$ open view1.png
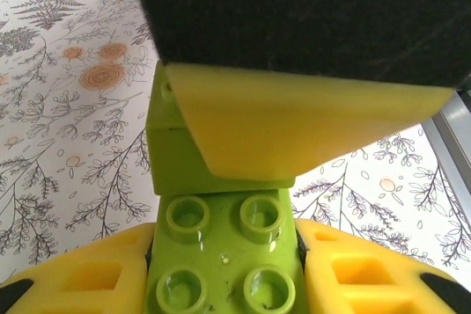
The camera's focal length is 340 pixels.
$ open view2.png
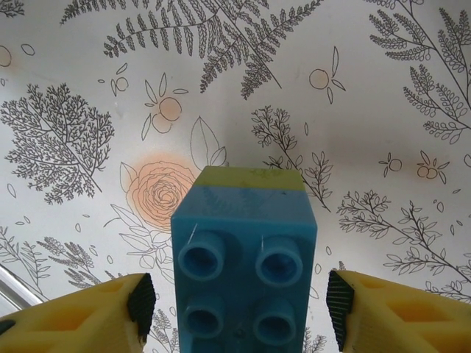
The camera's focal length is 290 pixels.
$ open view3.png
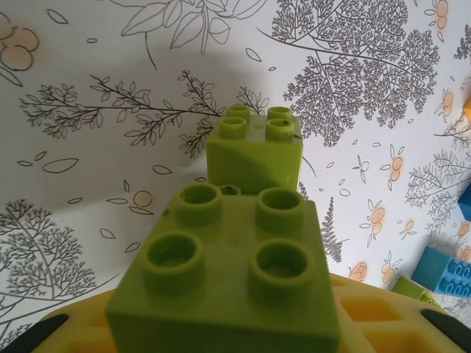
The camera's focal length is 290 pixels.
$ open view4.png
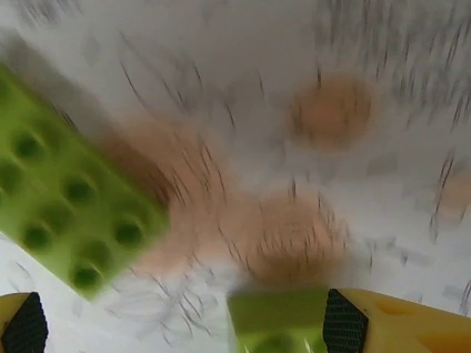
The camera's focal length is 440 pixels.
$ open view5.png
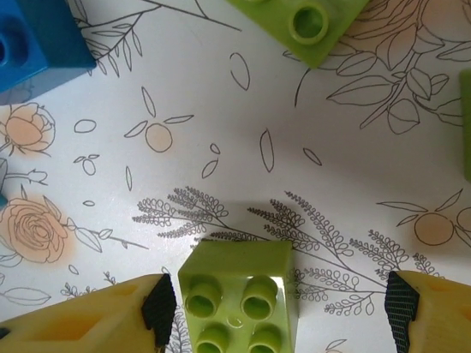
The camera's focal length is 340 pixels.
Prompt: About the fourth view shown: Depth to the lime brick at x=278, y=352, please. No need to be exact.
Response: 11 cm

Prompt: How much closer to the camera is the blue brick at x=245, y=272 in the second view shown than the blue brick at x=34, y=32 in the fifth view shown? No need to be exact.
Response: 2 cm

